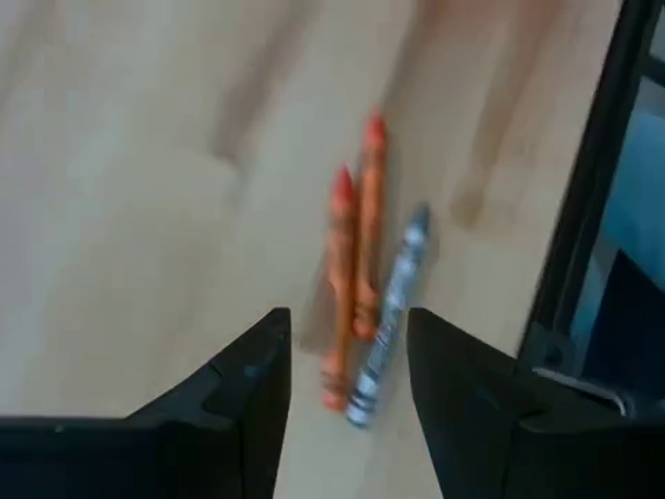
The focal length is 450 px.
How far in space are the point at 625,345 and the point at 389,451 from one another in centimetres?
62.2

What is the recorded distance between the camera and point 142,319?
158 millimetres

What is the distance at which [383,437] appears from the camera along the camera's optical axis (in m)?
0.18

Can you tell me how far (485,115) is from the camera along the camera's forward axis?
0.650 feet

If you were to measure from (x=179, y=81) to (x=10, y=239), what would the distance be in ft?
0.27

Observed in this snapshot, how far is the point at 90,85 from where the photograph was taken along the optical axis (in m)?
0.16

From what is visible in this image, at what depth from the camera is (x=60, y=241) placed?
15.2 cm

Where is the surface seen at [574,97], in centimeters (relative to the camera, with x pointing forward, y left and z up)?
(21.0, -11.1, 7.0)

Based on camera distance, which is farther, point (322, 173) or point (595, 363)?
point (595, 363)

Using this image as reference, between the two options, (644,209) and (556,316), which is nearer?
(556,316)

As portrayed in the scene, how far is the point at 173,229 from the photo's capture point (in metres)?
0.16

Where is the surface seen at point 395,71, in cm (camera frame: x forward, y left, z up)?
(18.8, -2.6, 7.4)

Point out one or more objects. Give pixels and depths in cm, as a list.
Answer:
- grey crayon [391, 312]: 17.6 cm
- black frame rail [588, 180]: 21.1 cm

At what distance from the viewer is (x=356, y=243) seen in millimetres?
177

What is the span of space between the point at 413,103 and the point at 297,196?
0.210ft

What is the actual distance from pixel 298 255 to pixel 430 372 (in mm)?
94

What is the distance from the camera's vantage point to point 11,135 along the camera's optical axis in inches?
5.90

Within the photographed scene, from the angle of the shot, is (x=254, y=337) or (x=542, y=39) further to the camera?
(x=542, y=39)
